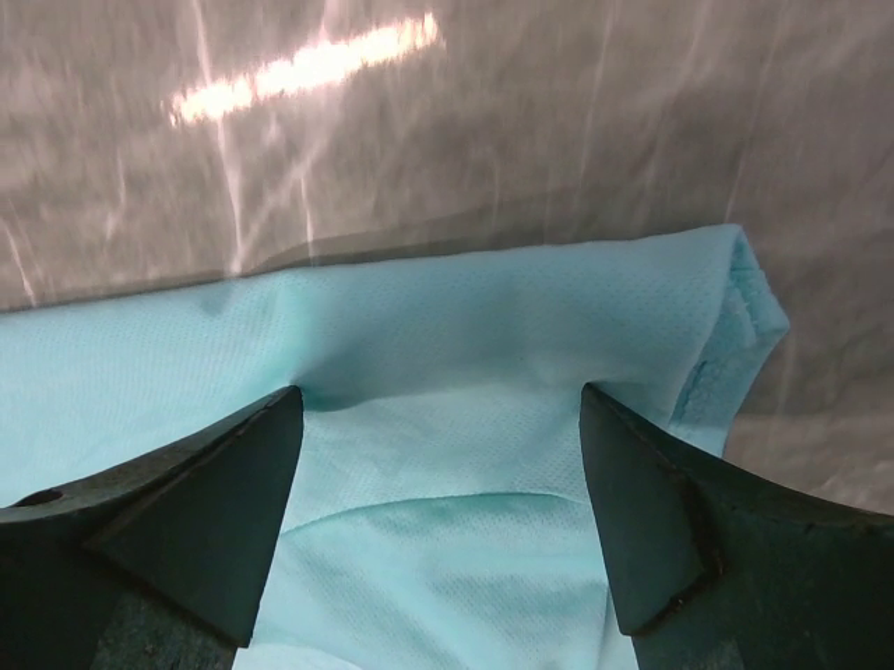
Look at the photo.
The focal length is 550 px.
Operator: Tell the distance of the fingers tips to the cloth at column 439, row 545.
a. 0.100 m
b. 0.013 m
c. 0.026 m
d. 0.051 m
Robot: d
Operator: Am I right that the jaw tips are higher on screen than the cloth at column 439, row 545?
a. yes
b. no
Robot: a
